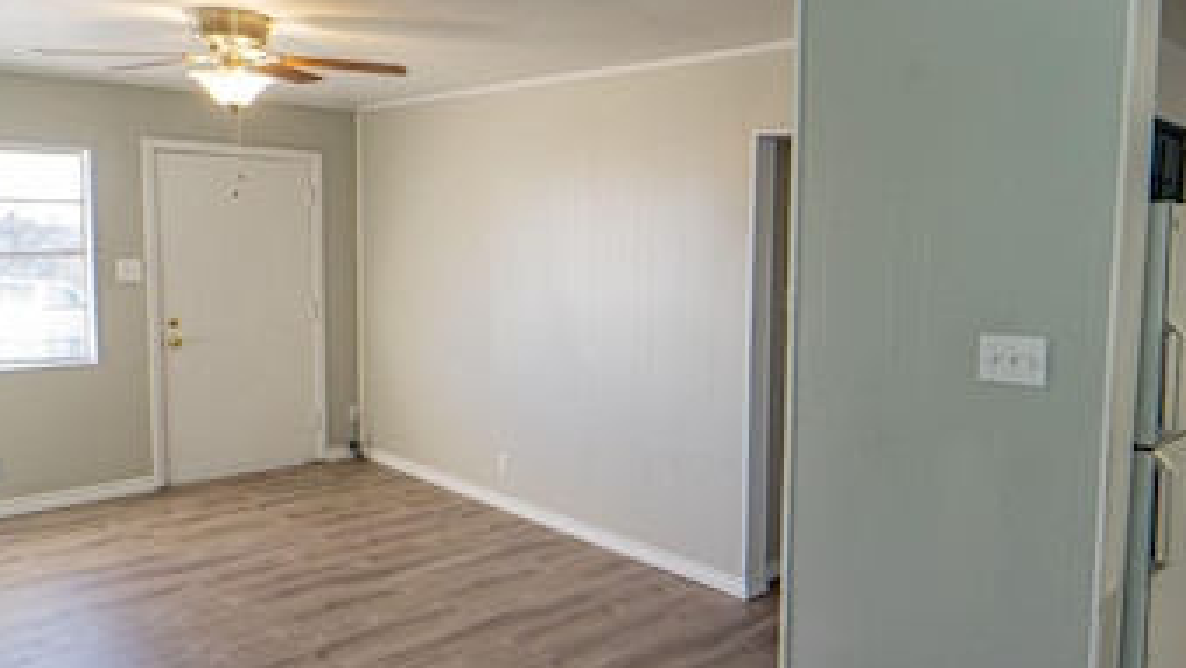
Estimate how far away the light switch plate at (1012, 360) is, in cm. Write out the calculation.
Endpoints: (977, 360), (1048, 360)
Actual size ≈ 17.7 cm
Apparent size = 1048 - 977 = 71 px
Focal length ≈ 920 px
Depth = focal length * actual size / apparent size = 920 * 17.7 / 71 = 229.4 cm
